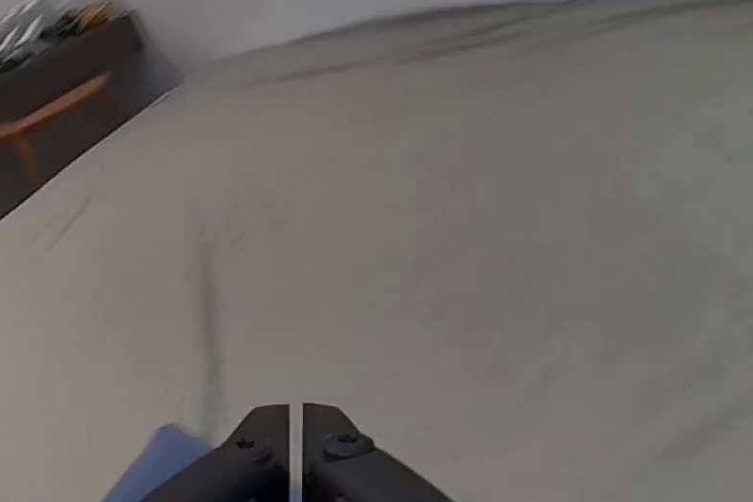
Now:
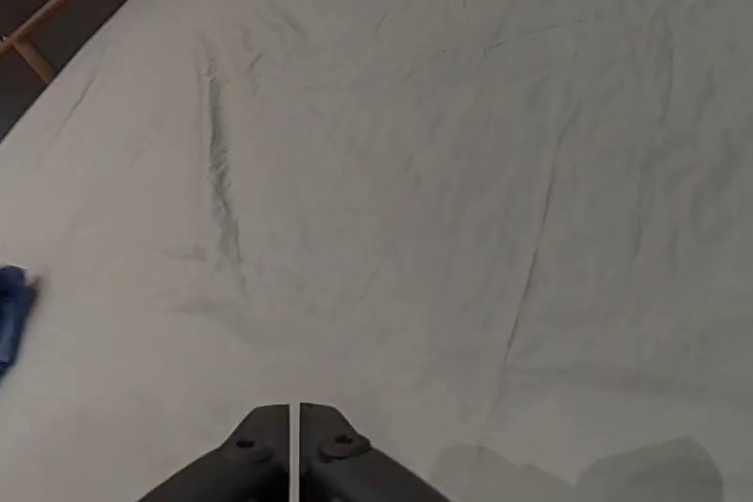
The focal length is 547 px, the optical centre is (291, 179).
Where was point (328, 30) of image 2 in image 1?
[301, 227]
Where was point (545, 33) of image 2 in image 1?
[452, 272]
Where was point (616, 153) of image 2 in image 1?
[473, 367]
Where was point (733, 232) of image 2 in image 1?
[530, 426]
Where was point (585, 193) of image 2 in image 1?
[448, 390]
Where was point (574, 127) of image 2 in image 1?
[452, 346]
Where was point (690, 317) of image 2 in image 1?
[491, 470]
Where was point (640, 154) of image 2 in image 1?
[488, 371]
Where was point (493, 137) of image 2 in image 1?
[400, 343]
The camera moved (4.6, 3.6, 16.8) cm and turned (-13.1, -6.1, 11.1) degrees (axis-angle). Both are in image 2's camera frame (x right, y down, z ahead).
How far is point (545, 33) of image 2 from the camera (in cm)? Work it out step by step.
Match in image 1: (452, 272)
Lens distortion: too large to triangulate
Depth ≈ 33.5 cm
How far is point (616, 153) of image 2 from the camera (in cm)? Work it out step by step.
Match in image 1: (473, 367)
Lens distortion: too large to triangulate
Depth ≈ 24.2 cm
